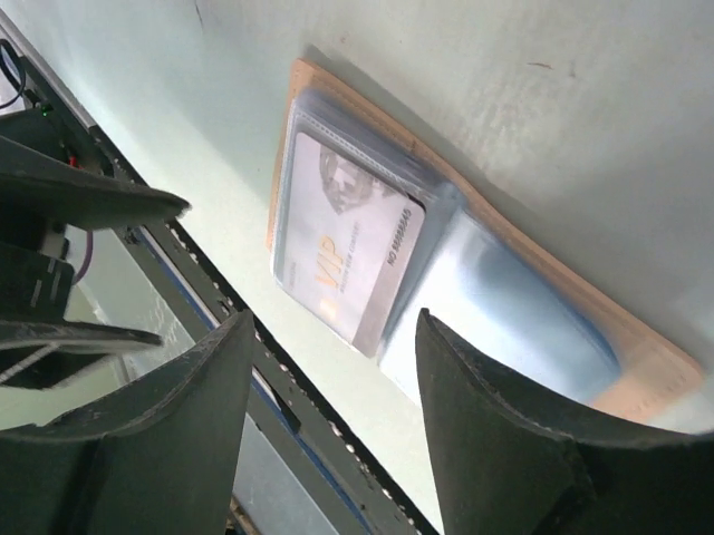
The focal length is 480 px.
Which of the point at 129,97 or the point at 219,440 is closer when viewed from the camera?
the point at 219,440

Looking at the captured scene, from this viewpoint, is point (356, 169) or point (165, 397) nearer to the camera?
point (165, 397)

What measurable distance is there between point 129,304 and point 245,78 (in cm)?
47.9

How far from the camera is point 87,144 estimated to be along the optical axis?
0.420 m

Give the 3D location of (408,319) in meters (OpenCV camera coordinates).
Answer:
(0.018, 0.019, 0.175)

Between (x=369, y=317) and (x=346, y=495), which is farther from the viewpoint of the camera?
(x=346, y=495)

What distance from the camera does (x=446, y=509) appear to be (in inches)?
4.30

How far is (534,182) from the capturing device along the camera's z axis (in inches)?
5.18

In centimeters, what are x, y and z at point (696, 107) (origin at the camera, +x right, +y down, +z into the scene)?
(6.8, -3.2, 9.9)

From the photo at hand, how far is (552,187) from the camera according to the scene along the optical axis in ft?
0.422

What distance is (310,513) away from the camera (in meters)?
0.404

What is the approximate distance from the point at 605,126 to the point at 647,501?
0.091m

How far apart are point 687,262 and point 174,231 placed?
33.8 centimetres

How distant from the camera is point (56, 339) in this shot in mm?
168

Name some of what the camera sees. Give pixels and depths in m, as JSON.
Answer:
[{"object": "pale blue card", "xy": [499, 323], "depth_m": 0.149}]

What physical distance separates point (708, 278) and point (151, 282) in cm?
45.6

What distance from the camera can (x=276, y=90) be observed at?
0.197 meters

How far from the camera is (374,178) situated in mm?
150
